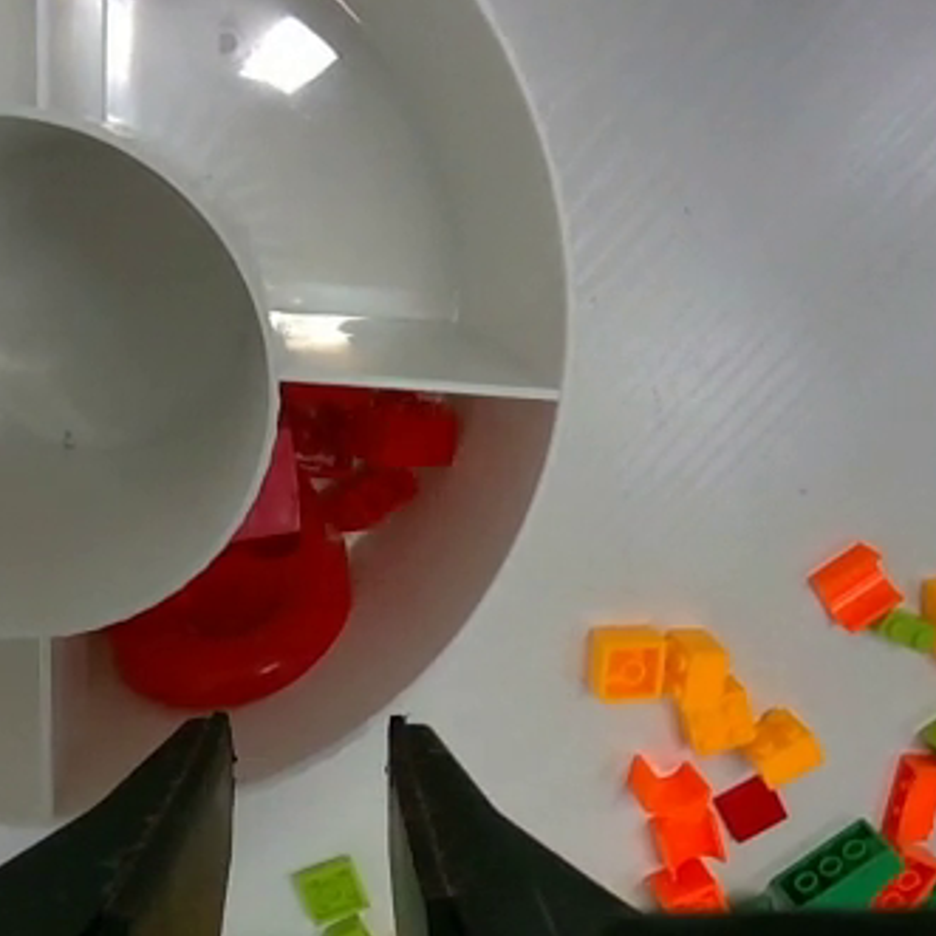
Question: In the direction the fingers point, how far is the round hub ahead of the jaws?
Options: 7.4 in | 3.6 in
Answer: 3.6 in

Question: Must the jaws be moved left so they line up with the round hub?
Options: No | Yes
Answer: Yes

